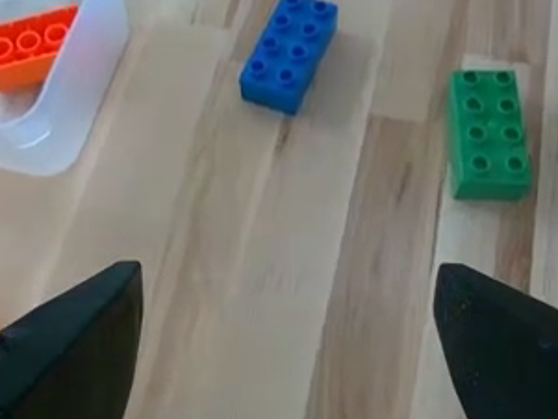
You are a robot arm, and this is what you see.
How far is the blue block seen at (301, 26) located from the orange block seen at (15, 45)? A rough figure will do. Estimated: 0.16 m.
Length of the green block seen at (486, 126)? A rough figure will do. Probably 0.06 m.
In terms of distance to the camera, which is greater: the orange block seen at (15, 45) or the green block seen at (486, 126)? I think the orange block.
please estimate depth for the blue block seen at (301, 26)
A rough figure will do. Close to 0.32 m.
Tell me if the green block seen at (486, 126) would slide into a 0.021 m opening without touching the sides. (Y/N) N
